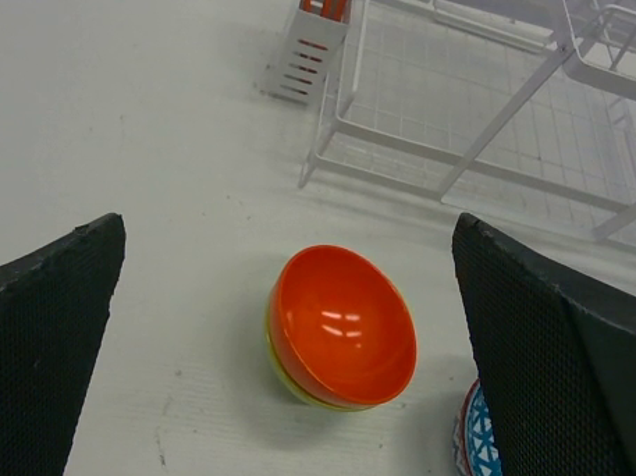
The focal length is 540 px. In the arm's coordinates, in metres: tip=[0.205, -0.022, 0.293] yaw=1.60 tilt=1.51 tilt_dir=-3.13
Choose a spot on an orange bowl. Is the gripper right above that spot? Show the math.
Orange bowl: pixel (341, 329)
Going straight down, the gripper lands at: (183, 448)
Error right in the image ≈ 0.100 m
Error up in the image ≈ 0.076 m
Image right, in the arm's axes = (cos(yaw), sin(yaw)) = (cos(1.60), sin(1.60)) = (-0.029, 1.000)
Image up, in the arm's axes = (-sin(yaw), cos(yaw)) = (-1.000, -0.029)
Move = error right · image right + error up · image up = 0.100 · (-0.029, 1.000) + 0.076 · (-1.000, -0.029) = (-0.079, 0.098) m
Target = tip + move = (0.205, -0.022) + (-0.079, 0.098) = (0.126, 0.076) m
Distance to move = √((-0.079)² + 0.098²) = 0.126 m
Lined up (within 0.02 m)? 0.126 ≥ 0.02, so no
